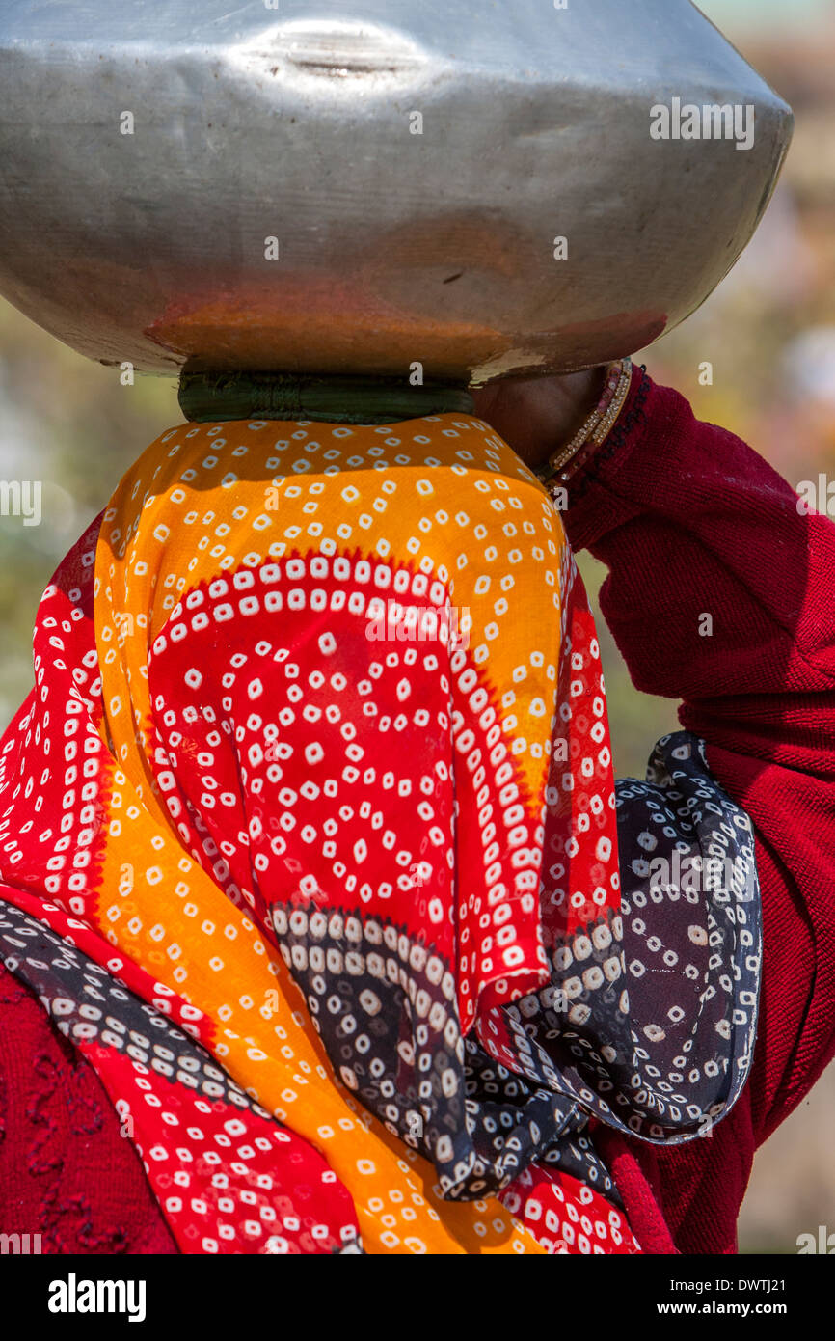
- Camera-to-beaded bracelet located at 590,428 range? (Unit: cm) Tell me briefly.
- 96.2 centimeters.
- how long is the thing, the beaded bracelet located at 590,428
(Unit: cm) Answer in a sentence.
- I'd put the beaded bracelet located at 590,428 at 6.3 centimeters.
